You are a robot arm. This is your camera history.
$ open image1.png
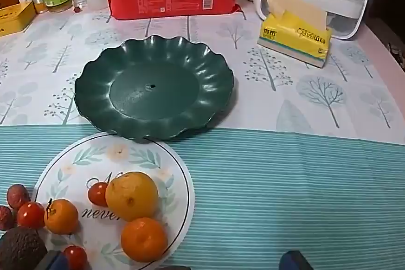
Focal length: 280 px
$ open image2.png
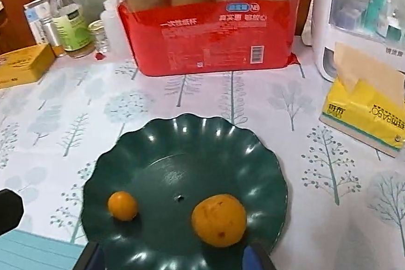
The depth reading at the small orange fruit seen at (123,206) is 31.1 cm.
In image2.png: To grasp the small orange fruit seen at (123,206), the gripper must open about 3.7 cm.
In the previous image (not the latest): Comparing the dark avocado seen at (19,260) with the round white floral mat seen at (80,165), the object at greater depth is the round white floral mat.
